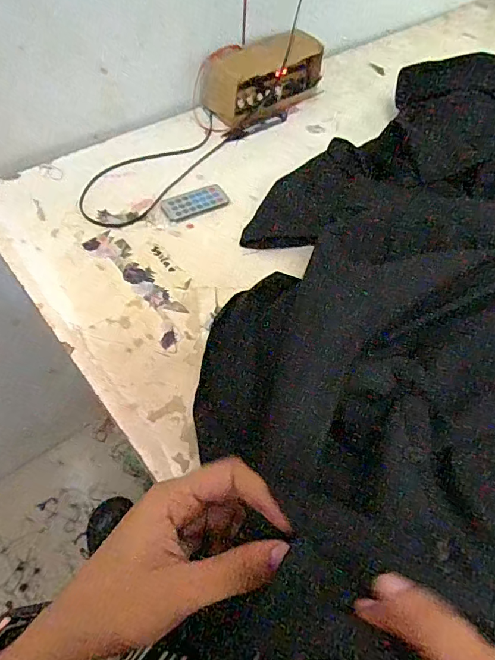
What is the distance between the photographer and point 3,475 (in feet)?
3.51

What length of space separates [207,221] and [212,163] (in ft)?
0.39

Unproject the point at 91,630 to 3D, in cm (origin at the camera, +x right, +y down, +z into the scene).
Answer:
(-7.6, 14.6, 22.1)

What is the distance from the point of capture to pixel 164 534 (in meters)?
0.23

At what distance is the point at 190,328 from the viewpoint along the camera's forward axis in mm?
492

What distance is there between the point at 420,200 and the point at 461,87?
0.23 m

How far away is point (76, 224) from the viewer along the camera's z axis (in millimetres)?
562

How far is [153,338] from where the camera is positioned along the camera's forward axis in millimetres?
483

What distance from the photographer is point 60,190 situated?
0.59 meters

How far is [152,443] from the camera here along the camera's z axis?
1.372 feet

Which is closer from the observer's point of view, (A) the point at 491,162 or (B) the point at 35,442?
(A) the point at 491,162

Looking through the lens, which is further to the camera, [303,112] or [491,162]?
[303,112]

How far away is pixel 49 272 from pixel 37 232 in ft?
0.21

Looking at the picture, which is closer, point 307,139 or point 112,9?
point 112,9

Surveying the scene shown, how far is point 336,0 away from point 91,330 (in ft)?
2.35

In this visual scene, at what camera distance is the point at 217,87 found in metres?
0.67

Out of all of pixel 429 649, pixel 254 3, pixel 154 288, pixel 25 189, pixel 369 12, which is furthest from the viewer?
pixel 369 12

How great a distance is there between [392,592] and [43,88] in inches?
25.76

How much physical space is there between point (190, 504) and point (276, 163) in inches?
21.21

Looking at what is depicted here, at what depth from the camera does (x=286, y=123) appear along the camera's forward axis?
27.58 inches

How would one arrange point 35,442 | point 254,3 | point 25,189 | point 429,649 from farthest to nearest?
point 35,442
point 254,3
point 25,189
point 429,649

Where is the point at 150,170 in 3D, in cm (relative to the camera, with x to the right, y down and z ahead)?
(-13.2, -21.7, 62.1)

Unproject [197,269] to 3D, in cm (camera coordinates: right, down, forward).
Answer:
(-5.9, -7.1, 53.8)
